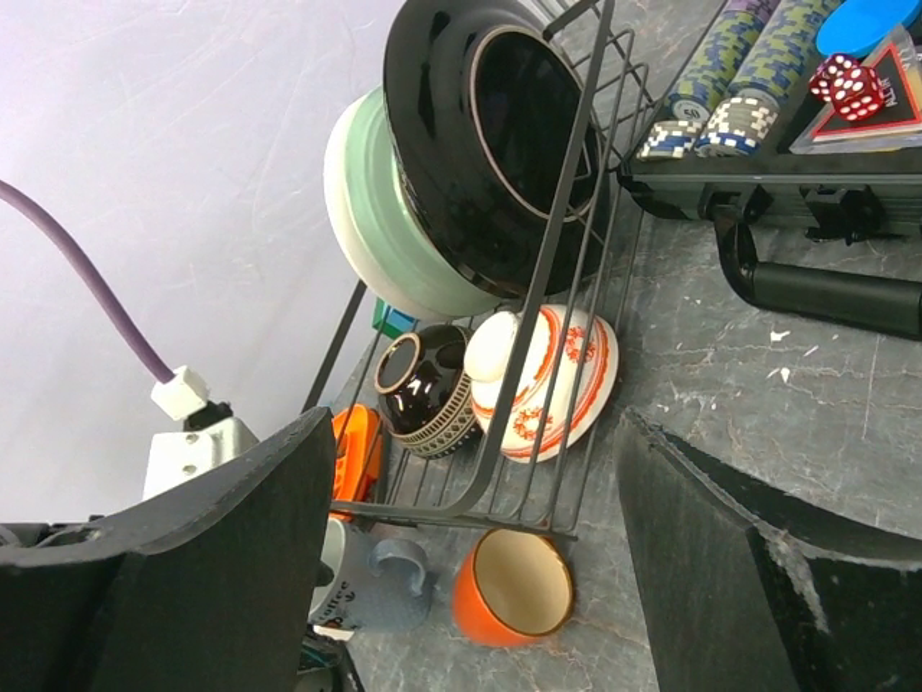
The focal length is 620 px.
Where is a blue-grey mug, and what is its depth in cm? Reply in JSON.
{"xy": [375, 599], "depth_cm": 41.3}
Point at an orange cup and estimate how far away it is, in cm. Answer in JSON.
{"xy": [512, 606], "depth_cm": 33.8}
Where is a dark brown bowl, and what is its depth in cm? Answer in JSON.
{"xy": [481, 87], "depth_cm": 39.2}
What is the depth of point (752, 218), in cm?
33.5
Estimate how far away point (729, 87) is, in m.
0.36
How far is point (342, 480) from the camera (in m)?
0.58
